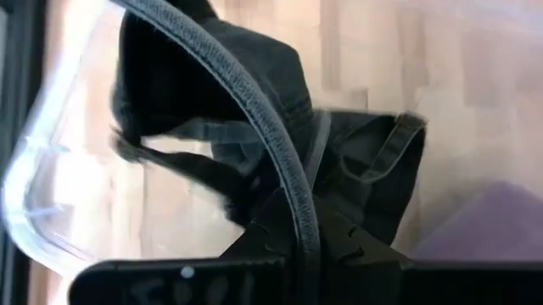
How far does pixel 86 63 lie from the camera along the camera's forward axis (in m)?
0.37

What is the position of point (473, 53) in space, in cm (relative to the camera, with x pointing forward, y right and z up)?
(30.5, 22.5, 11.4)

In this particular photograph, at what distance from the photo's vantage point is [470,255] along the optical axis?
0.27 metres

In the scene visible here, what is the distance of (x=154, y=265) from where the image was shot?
0.04 m

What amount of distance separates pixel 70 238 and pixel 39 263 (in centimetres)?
4.6

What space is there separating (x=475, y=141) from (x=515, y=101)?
0.203ft

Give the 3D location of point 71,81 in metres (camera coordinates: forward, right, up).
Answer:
(0.366, -0.272, 0.099)

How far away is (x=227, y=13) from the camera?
34.8 cm

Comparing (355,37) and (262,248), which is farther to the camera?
(355,37)

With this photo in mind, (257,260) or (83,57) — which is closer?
(257,260)

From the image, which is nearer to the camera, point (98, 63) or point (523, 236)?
point (523, 236)

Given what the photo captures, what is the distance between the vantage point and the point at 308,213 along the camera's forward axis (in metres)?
0.07

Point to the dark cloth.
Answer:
(246, 191)

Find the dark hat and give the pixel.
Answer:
(212, 93)

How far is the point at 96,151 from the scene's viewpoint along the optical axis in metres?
0.35

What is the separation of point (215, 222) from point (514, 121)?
1.121 feet

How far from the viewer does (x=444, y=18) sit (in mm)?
316

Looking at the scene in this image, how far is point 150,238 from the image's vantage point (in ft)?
1.05

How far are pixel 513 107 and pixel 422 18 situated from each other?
0.460 feet
